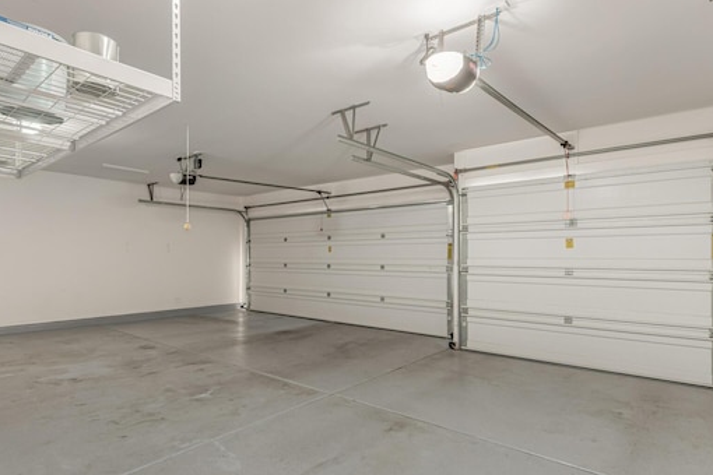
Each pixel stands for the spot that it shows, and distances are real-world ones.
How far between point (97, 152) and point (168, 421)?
12.8 ft

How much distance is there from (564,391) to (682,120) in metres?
2.77

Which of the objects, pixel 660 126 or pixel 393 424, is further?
pixel 660 126

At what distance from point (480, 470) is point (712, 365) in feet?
9.68

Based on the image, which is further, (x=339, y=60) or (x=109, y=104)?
(x=339, y=60)

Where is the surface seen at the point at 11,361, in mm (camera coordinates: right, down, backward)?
(-3768, 1351, -3794)

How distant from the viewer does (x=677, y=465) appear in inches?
89.5

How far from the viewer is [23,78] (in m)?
1.39

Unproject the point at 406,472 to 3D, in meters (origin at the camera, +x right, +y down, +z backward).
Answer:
(0.26, 1.27, -2.04)

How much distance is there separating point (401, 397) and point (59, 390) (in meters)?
2.91

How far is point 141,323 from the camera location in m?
6.36

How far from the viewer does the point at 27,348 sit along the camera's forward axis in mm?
4357

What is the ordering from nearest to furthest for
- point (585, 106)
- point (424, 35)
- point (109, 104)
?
1. point (109, 104)
2. point (424, 35)
3. point (585, 106)

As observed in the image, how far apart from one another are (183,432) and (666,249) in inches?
177

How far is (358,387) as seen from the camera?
3.36 metres

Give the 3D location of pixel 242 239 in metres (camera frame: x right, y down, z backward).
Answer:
(-2.64, 0.06, -8.54)

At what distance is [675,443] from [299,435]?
236cm

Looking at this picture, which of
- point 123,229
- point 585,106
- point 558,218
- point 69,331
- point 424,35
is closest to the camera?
point 424,35

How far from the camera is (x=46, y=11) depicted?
1949 mm

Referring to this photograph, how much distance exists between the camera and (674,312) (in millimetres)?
3860

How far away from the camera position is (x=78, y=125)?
1.87 metres

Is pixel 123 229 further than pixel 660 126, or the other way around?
pixel 123 229

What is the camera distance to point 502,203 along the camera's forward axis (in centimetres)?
478
